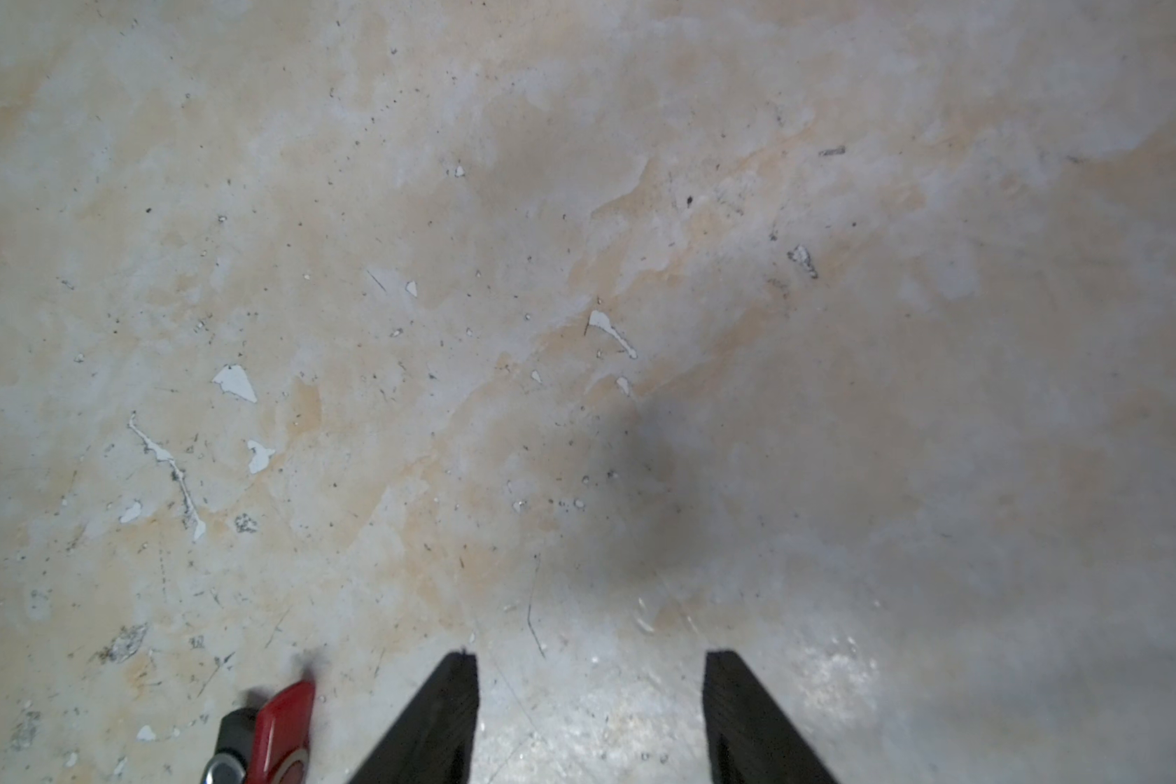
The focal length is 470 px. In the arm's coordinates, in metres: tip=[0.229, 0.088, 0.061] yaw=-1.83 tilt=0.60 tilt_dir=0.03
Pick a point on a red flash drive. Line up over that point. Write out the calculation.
Red flash drive: pixel (276, 774)
Going straight down, the gripper lands at: (602, 604)
Error right in the image ≈ -0.102 m
Error up in the image ≈ -0.050 m
Image right, in the arm's axes = (cos(yaw), sin(yaw)) = (cos(-1.83), sin(-1.83)) = (-0.256, -0.967)
Image up, in the arm's axes = (-sin(yaw), cos(yaw)) = (0.967, -0.256)
Move = error right * image right + error up * image up = -0.102 * (-0.256, -0.967) + (-0.050) * (0.967, -0.256) = (-0.022, 0.111) m
Target = tip + move = (0.229, 0.088) + (-0.022, 0.111) = (0.207, 0.199) m
Length of the move = sqrt((-0.022)^2 + 0.111^2) = 0.113 m
Lined up to begin with (within 0.02 m)? 0.113 >= 0.02, so no
